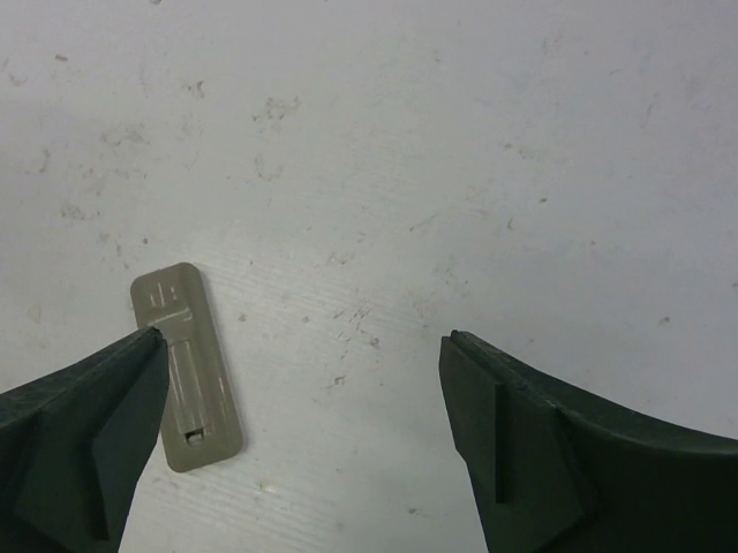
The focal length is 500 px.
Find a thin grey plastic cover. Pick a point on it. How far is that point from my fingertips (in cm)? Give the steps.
Where the fingertips would meet: pixel (303, 337), depth ≈ 14.9 cm
Thin grey plastic cover: pixel (200, 423), depth ≈ 30.7 cm
Ahead = object depth - fingertip depth = 30.7 - 14.9 = 15.8 cm
Right of the fingertips ≈ -6.7 cm
Down from the fingertips ≈ 7.3 cm
Distance = √(ahead² + right² + down²) = √(15.8² + (-6.7)² + 7.3²) = 18.6 cm
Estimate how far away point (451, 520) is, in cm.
29.9
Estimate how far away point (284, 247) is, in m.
0.353
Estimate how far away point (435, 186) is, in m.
0.351
